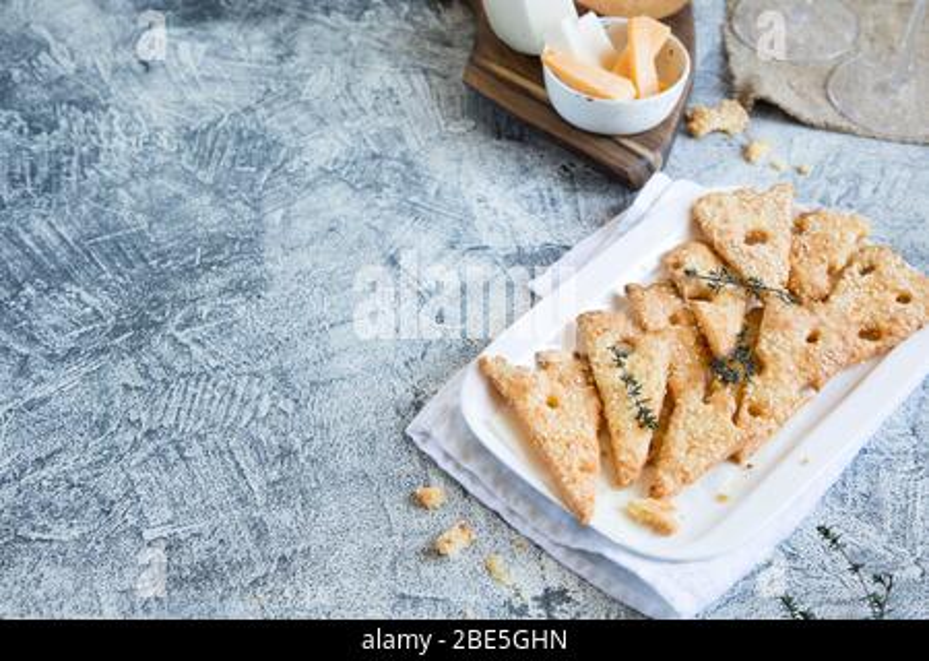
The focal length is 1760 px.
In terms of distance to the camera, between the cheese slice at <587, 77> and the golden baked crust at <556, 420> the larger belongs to the cheese slice.
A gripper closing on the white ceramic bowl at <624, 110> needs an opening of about 3.7 inches.
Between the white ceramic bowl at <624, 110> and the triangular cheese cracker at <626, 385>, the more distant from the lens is the white ceramic bowl.
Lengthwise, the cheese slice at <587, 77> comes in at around 2.6 inches.
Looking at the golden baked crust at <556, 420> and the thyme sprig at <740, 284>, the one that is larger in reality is the golden baked crust.
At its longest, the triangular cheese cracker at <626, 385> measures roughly 3.9 inches.
